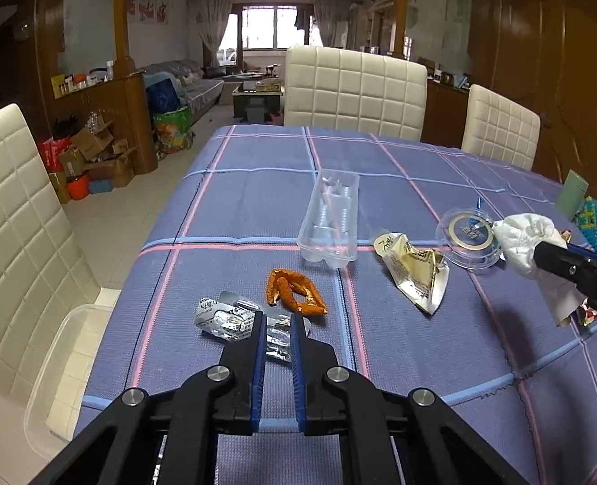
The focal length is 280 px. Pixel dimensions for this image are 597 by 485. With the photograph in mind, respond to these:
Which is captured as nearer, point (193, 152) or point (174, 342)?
point (174, 342)

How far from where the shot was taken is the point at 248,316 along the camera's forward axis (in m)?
0.175

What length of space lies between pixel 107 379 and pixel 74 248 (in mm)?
476

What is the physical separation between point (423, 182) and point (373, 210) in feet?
0.502

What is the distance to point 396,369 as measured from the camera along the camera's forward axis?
17.6cm

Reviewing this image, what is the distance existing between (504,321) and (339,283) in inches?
7.01

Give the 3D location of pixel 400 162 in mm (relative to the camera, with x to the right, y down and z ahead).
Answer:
(188, -147, 470)

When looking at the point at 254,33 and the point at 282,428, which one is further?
the point at 254,33

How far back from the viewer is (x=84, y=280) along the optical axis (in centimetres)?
49.3

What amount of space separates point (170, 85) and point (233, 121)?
1.130 metres

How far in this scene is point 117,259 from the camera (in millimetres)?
1273

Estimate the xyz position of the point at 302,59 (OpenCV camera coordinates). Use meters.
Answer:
(0.018, -0.468, 0.594)

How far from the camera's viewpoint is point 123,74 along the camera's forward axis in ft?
5.003

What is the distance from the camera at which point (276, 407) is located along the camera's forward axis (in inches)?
5.93

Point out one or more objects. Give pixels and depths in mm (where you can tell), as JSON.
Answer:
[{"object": "counter", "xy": [234, 202], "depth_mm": 325}, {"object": "foil blister pack", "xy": [226, 322], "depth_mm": 172}, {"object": "clear plastic bin", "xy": [56, 371]}]

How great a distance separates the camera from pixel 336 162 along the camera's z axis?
0.440m

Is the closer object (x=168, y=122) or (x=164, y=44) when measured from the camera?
(x=168, y=122)

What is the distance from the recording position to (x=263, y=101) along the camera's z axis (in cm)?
294.2
